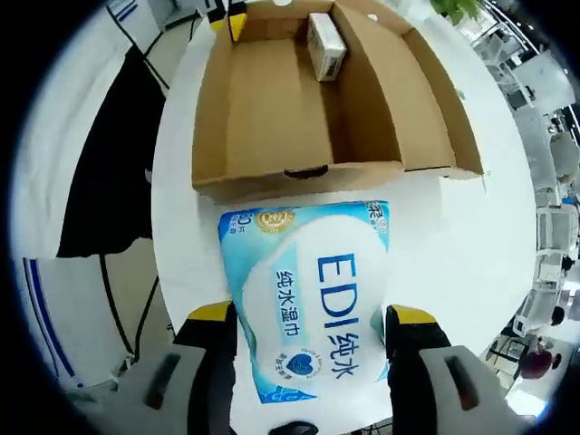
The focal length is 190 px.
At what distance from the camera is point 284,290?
83 millimetres

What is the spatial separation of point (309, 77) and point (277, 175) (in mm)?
199

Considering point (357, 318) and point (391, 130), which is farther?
point (391, 130)

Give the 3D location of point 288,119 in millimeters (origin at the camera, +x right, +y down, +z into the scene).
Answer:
(-20, -125, 208)

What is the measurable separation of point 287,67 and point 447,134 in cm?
24.3

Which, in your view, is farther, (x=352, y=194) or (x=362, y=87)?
(x=352, y=194)

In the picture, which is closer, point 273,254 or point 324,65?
point 273,254

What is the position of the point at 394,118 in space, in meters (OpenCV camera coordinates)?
(0.073, -0.085, 0.127)

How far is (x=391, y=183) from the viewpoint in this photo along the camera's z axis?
0.744ft

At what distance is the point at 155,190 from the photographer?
188 mm

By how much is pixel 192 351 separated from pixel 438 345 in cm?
10.2

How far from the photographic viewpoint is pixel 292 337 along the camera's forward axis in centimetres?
8.2

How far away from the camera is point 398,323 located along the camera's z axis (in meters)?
0.076

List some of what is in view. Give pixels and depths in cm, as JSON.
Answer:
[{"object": "wipes pack", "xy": [308, 294], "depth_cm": 8.4}]

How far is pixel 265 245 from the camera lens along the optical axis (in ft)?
0.289

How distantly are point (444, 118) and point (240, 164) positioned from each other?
0.284m

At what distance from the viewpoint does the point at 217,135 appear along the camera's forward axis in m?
0.162

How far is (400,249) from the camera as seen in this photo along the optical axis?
22.4 cm
